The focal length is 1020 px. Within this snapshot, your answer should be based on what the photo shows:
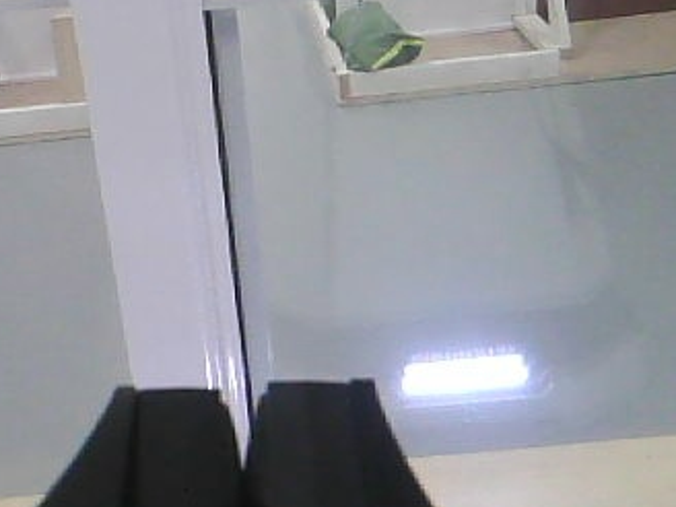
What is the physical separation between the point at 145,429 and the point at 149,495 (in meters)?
0.01

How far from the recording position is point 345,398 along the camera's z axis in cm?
11.5

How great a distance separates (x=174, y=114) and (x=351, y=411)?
0.51 metres

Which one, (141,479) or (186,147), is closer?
(141,479)

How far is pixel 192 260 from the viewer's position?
2.108 ft

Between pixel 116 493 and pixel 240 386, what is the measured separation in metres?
0.61

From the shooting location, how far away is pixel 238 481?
0.326ft

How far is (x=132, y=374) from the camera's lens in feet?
2.23

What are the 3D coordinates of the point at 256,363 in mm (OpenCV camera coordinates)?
(-57, 77, 716)

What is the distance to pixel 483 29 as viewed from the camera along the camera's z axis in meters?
0.61

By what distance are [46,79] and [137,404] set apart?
1.719 feet

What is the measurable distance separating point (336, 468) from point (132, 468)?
20 mm

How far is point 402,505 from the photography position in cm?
9.6

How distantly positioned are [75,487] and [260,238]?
571 millimetres

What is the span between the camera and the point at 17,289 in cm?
68.5

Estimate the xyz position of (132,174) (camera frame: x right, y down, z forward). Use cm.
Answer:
(-12.4, -4.8, 61.0)

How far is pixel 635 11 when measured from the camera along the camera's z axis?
62.0 cm

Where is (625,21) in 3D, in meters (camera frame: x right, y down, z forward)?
(0.170, -0.139, 0.622)

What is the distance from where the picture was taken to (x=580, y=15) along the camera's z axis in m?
0.62

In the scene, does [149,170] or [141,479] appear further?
[149,170]
